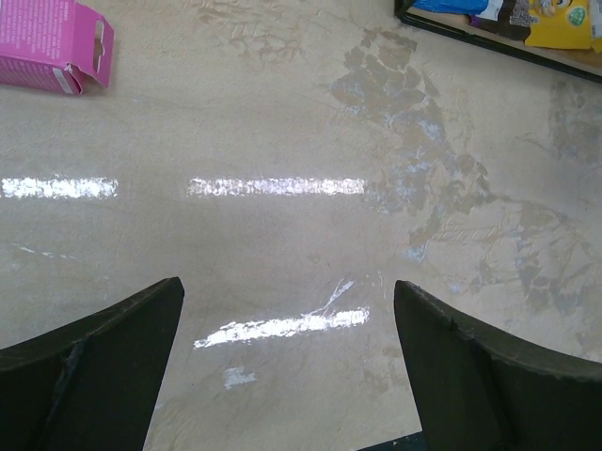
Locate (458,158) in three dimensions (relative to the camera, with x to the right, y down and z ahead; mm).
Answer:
(127, -59, 307)

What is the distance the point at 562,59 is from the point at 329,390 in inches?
14.04

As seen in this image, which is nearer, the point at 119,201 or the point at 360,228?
the point at 119,201

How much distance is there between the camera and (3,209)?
0.200 m

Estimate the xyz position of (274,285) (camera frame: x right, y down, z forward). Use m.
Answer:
(-0.022, 0.039, 0.250)

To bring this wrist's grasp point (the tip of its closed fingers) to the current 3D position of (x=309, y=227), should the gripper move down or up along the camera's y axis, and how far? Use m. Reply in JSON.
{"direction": "up", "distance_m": 0.025}

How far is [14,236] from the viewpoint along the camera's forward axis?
0.201 metres

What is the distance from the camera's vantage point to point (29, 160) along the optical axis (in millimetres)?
205

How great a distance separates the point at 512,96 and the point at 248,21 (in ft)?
0.790

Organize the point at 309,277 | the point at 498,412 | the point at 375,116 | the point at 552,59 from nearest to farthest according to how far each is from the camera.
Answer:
1. the point at 498,412
2. the point at 309,277
3. the point at 375,116
4. the point at 552,59

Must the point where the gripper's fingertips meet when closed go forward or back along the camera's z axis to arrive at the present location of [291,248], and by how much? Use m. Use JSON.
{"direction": "forward", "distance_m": 0.107}

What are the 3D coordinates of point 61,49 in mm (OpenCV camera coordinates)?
(-126, -92, 186)

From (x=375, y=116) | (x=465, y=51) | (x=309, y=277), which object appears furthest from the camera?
(x=465, y=51)

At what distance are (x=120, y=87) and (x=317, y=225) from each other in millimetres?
153

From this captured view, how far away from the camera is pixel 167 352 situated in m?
0.133

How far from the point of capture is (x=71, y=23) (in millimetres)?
188

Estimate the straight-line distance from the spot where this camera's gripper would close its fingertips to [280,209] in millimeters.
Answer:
112

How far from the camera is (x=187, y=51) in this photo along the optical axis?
0.236 m

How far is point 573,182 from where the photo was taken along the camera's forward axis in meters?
0.353

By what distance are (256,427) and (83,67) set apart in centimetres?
23.9

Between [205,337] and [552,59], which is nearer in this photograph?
[205,337]

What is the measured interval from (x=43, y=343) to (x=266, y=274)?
169mm

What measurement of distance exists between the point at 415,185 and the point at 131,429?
0.817 ft

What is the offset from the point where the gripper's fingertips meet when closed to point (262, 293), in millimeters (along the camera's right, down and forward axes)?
(-22, 19, 99)

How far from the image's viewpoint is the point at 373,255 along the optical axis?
0.908 feet

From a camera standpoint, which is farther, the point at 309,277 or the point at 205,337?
the point at 309,277

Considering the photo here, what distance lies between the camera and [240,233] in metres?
0.243
